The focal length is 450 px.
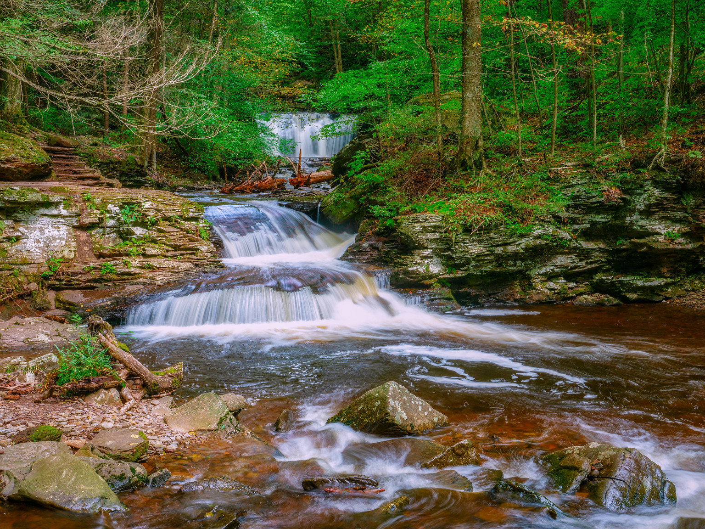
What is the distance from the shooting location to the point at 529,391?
5.63 metres

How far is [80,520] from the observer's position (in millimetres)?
2930

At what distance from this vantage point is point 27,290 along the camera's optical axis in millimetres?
7862

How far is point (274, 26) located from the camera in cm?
1886

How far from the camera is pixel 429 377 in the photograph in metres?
6.21

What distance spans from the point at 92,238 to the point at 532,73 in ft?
32.4

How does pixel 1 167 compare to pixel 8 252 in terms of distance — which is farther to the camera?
pixel 1 167

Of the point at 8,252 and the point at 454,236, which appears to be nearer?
the point at 8,252

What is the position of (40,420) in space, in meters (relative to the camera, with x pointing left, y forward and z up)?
(2.74, 4.17, -1.38)

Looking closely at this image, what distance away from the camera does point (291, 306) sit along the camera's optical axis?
905 centimetres

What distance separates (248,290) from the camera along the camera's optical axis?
9.05 m

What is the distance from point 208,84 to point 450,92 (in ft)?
31.2

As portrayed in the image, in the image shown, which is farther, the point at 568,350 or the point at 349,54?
the point at 349,54

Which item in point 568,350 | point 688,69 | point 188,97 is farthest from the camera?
point 188,97

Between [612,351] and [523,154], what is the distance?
5815mm

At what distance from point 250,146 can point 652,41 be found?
1372 centimetres

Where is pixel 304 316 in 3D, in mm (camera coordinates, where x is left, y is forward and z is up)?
(934, 9022, -1041)

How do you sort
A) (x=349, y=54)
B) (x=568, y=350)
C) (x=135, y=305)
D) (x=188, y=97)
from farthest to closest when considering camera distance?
(x=349, y=54)
(x=188, y=97)
(x=135, y=305)
(x=568, y=350)

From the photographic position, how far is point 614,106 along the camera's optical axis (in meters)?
11.6

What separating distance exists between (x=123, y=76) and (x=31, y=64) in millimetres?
7648

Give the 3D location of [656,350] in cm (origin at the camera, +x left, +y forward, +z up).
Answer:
(-496, 692, -140)

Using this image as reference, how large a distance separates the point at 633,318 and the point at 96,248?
10.8 meters

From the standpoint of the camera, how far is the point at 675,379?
572cm
